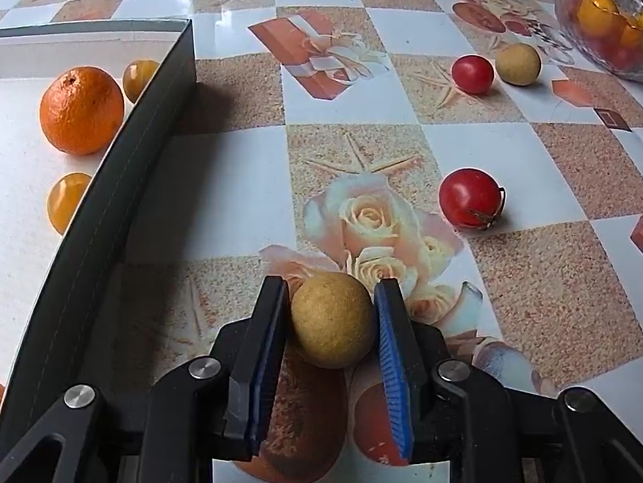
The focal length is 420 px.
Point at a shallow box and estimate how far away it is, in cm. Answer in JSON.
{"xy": [152, 127], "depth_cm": 15.3}
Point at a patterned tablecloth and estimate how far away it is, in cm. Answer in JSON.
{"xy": [585, 155], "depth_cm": 19.2}
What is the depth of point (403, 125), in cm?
19.3
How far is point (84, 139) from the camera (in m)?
0.147
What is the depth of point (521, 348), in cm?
12.1
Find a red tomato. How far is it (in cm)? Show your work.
Position in the image: (470, 198)
Opposite edges: (446, 175), (494, 223)
Apparent size = √((494 − 446)² + (223 − 175)²) = 68 px
Physical size ≈ 2.5 cm
Depth = focal length × physical size ÷ apparent size = 420 × 2.5 ÷ 68 = 15.4 cm
